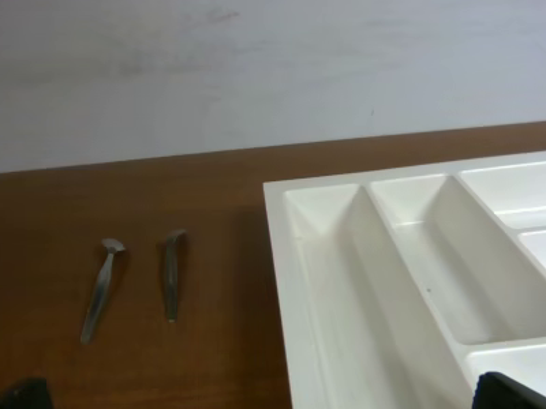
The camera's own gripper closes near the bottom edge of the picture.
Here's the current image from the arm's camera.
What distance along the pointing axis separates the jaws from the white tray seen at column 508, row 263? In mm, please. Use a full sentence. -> The forward offset of the white tray seen at column 508, row 263 from the gripper's fingertips along the gripper's pointing direction is 212 mm.
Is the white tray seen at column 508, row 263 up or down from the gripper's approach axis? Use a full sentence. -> In the gripper frame, the vertical direction toward the white tray seen at column 508, row 263 is down.
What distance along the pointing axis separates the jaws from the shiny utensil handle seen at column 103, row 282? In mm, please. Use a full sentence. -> The forward offset of the shiny utensil handle seen at column 103, row 282 from the gripper's fingertips along the gripper's pointing direction is 269 mm.
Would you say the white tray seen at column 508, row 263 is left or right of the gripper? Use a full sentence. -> Compared with the jaws, the white tray seen at column 508, row 263 is off to the right.
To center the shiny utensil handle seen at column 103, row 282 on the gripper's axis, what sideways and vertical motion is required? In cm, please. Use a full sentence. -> To center the shiny utensil handle seen at column 103, row 282 on the tool axis, the gripper moves 14.7 cm to the left and 13.5 cm down.
